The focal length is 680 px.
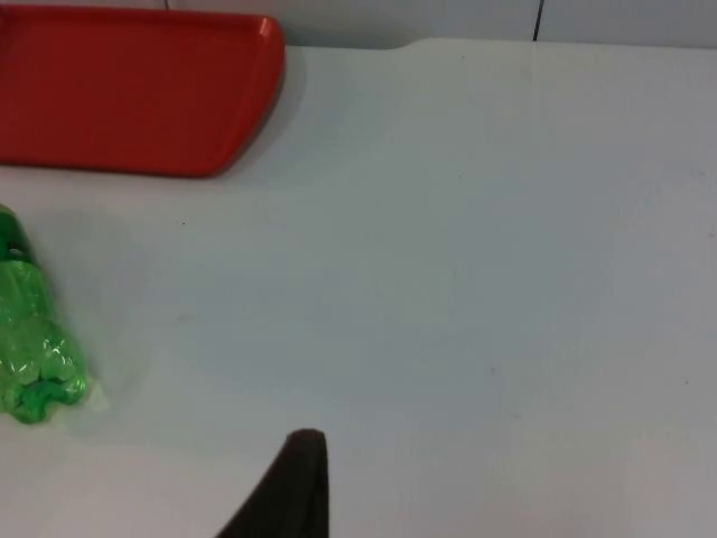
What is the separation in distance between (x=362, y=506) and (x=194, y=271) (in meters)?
0.23

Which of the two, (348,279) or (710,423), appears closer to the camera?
(710,423)

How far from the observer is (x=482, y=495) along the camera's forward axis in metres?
0.41

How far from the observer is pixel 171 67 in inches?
27.60

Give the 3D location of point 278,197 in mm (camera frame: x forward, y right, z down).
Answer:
(579, -67, -77)

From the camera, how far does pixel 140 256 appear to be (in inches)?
21.21

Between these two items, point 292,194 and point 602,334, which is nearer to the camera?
point 602,334

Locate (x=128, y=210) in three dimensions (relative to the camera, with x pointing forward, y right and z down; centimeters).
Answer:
(57.3, -19.1, -6.6)

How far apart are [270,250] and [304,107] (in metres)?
0.19

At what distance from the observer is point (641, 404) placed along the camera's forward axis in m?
0.44

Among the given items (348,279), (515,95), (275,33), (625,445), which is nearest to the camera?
(625,445)

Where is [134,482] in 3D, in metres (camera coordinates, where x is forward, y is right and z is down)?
(0.417, -0.135, 0.118)

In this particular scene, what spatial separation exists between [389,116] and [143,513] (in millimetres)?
415

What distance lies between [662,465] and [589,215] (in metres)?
0.22

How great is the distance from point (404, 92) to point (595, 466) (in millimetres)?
409

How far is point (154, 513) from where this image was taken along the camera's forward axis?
1.325 ft

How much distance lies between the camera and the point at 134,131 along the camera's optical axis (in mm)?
634

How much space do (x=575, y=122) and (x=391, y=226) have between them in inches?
8.57

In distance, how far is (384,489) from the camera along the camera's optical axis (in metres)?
0.41

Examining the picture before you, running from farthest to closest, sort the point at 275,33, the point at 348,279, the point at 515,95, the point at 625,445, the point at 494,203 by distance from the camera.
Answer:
the point at 275,33 > the point at 515,95 > the point at 494,203 > the point at 348,279 > the point at 625,445

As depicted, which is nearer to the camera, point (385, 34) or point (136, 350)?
point (136, 350)

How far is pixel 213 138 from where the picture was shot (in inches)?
24.62

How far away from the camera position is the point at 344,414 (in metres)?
0.44
